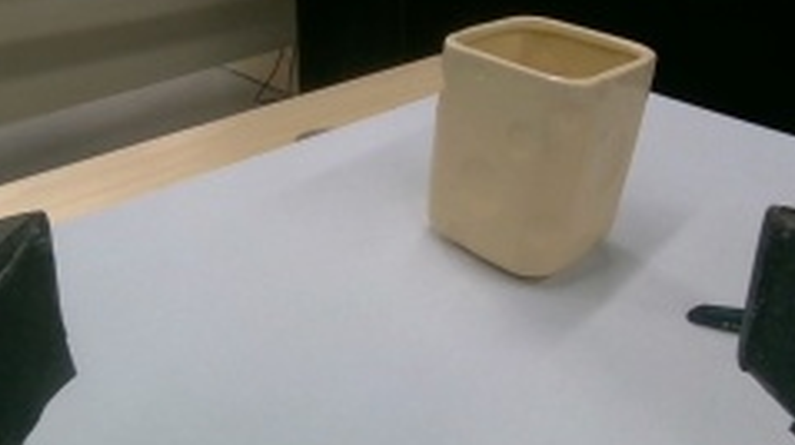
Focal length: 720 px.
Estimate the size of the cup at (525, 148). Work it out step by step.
Actual size ≈ 13.3 cm
Opposite edges: (495, 264), (559, 20)
Size in pixels = √((559 - 495)² + (264 - 20)²) = 252 px
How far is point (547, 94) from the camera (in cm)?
31.1
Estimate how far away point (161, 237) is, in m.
0.386
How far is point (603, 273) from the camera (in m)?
0.370
